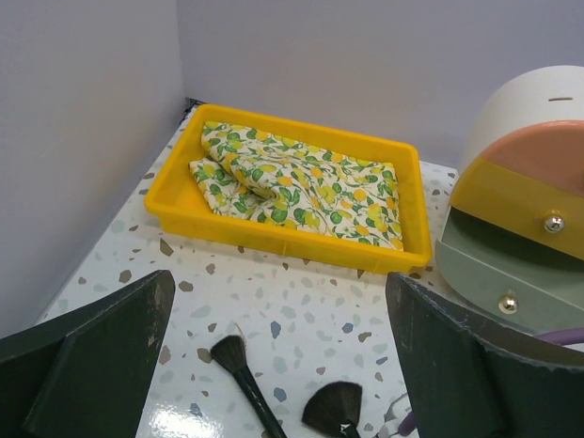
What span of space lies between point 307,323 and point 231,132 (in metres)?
0.335

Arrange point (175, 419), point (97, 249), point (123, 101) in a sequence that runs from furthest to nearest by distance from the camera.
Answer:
point (123, 101), point (97, 249), point (175, 419)

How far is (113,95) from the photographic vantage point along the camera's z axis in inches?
19.94

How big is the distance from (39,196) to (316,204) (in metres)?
0.337

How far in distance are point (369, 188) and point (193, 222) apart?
0.277 metres

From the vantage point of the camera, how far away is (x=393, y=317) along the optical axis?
13.7cm

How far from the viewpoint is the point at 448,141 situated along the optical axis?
0.686 m

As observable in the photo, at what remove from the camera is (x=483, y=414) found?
72 mm

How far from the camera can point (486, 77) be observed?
589mm

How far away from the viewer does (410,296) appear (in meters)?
0.118

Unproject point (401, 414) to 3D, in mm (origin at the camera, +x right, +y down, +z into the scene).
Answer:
(118, 210, 389)

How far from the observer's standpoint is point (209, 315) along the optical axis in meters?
0.436

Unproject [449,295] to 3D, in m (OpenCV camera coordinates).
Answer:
(0.216, 0.105, 0.498)

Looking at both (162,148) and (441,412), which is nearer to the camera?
(441,412)

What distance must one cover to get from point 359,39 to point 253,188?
0.303 meters

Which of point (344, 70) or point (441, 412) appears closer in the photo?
point (441, 412)

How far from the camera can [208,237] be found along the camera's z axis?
50.0cm

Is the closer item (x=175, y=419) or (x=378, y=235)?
(x=175, y=419)

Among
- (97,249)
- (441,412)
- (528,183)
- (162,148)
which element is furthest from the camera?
(162,148)

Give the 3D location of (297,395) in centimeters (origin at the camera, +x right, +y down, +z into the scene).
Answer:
(0.6, 18.9, 39.0)

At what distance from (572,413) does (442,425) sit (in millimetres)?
48

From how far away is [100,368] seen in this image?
0.093 meters

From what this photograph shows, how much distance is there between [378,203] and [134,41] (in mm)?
427
